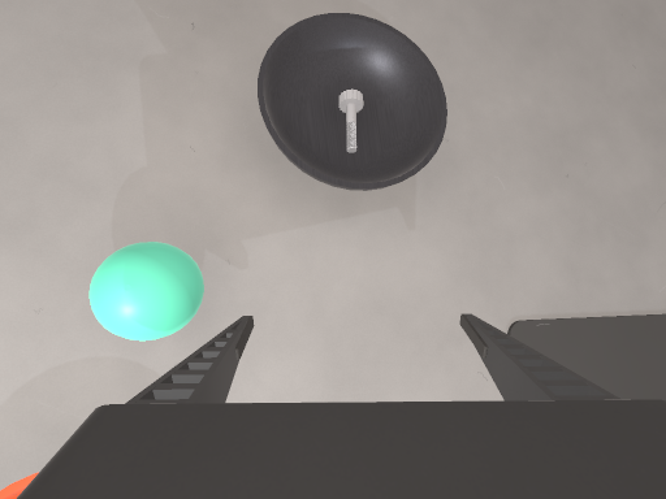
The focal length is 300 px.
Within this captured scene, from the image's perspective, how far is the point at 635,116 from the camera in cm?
23.2

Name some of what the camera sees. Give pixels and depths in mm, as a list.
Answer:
- bowl [385,117]: 189 mm
- bolt [350,107]: 175 mm
- ball [146,291]: 114 mm

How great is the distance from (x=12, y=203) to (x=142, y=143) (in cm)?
6.6

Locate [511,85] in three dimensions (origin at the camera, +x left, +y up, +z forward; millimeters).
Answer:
(-128, 118, 216)

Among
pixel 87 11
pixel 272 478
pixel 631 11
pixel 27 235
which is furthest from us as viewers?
pixel 631 11

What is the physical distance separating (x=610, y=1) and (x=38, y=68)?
0.41 meters

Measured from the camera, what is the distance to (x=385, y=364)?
0.17m

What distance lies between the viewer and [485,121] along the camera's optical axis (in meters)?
0.21

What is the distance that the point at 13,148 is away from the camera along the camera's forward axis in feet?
0.50

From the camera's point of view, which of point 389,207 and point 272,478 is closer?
point 272,478

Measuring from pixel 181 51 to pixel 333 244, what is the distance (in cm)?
14.5

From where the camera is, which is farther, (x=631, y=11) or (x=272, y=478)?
(x=631, y=11)

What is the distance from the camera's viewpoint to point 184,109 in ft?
0.56

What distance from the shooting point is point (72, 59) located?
0.17 meters

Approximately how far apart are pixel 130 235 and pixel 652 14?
433 millimetres

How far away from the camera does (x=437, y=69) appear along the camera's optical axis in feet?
0.68

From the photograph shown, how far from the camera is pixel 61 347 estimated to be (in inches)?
5.58

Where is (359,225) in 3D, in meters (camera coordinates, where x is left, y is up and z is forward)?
(-0.016, 0.014, 0.178)
